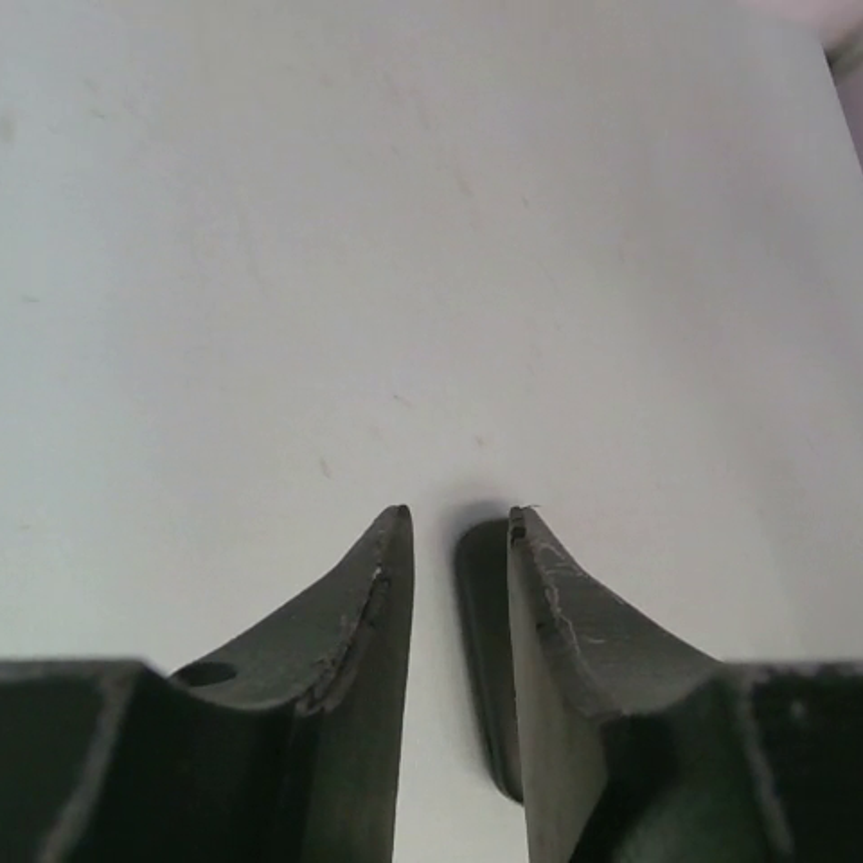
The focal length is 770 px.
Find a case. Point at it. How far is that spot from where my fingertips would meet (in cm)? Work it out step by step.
Where the fingertips would meet: pixel (459, 527), depth: about 14.9 cm
Case: pixel (482, 630), depth: about 44.1 cm
Forward = object depth - fingertip depth = 44.1 - 14.9 = 29.2 cm
Right of the fingertips: about 1.0 cm
Down from the fingertips: about 9.4 cm
Straight-line distance = sqrt(forward^2 + right^2 + down^2) = sqrt(29.2^2 + 1.0^2 + 9.4^2) = 30.7 cm
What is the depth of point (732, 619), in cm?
55.8
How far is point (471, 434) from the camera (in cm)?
49.9
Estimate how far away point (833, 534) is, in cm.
63.6
